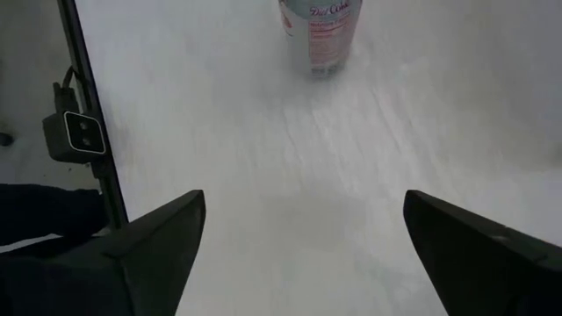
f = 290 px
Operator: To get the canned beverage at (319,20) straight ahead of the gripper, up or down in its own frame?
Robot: Up.
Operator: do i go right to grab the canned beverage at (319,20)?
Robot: yes
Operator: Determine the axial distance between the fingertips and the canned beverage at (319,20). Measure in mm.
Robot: Roughly 127 millimetres.
